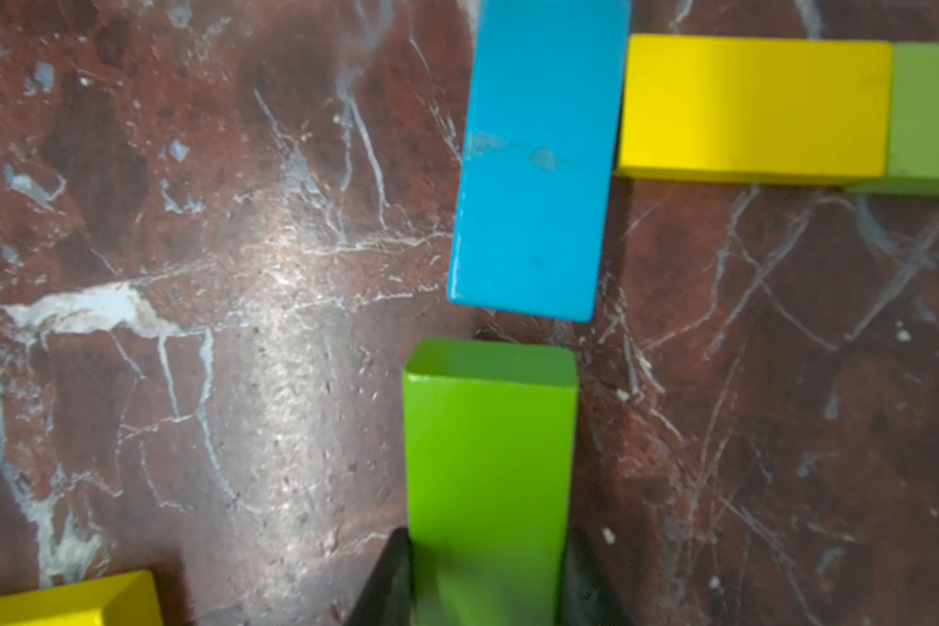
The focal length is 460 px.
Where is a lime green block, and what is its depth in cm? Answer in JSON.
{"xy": [488, 396], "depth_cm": 7.6}
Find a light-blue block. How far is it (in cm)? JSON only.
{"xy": [552, 41], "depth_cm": 9.1}
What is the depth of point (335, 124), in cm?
10.8
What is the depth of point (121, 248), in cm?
11.2
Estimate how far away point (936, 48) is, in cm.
8.8
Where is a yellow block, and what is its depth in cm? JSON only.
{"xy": [735, 110], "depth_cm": 9.1}
